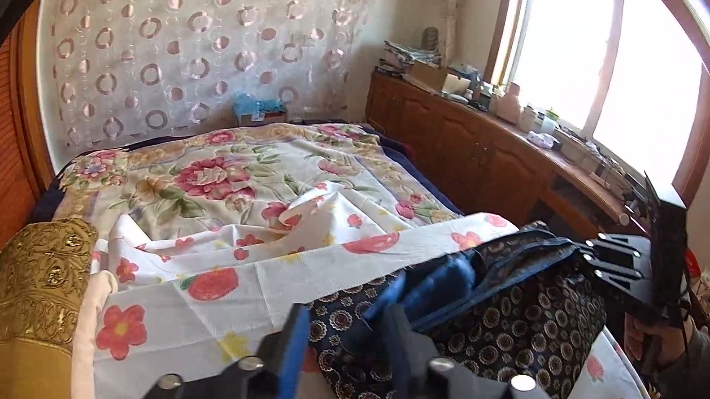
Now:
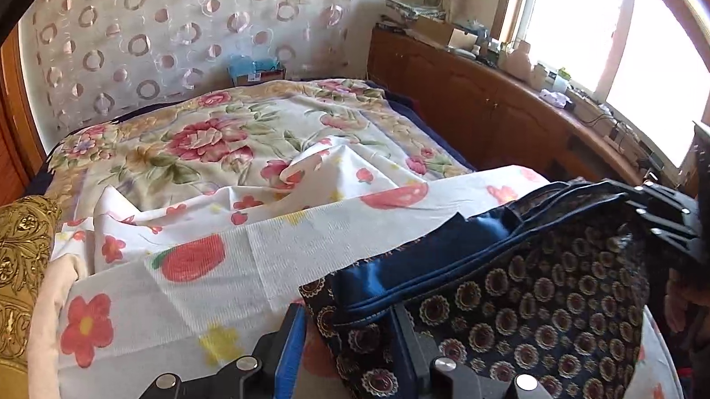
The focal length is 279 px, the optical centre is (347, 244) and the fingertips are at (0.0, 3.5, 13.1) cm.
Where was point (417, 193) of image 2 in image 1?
[389, 241]
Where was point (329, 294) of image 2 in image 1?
[315, 314]
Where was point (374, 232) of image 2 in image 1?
[351, 271]
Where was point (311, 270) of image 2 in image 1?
[302, 297]
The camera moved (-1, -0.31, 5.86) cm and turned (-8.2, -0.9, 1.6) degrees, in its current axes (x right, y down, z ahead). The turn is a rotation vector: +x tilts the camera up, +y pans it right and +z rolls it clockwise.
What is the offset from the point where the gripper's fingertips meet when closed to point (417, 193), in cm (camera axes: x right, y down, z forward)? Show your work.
Same point in image 1: (389, 241)
Lens distortion: small
With the camera's turn undone = (389, 241) rotated by (8.2, 0.9, -1.6) degrees = (393, 199)
Parallax in x = 393 - 417 = -24 px
Pixels from centre = 393 - 347 = 46 px
Depth = (focal length * move right - pixels from centre * move ahead) / parallax = (279 * (-1) - 46 * 5.86) / (-24) = (-279 - 269.56) / (-24) = -548.56 / (-24) = 22.9 cm
Right of the camera: about 6.0 cm
Down from the camera: about -4.3 cm
From the fingertips = (right, down, depth) - fingertips = (6.0, -4.3, 22.9) - (0.0, 3.5, 13.1) = (6.0, -7.8, 9.8) cm
Between the fingers? no
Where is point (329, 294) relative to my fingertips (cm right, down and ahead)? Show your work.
Same point in image 1: (315, 314)
Lens distortion: too large to triangulate
Depth by eye: about 13.6 cm
Right of the camera = (x - centre x) * depth / focal length = (329 - 347) * 13.6 / 279 = -0.9 cm
Down from the camera = (y - centre y) * depth / focal length = (294 - 244) * 13.6 / 279 = 2.4 cm
From the fingertips = (right, down, depth) - fingertips = (-0.9, 2.4, 13.6) - (0.0, 3.5, 13.1) = (-0.9, -1.1, 0.5) cm
Between the fingers? maybe
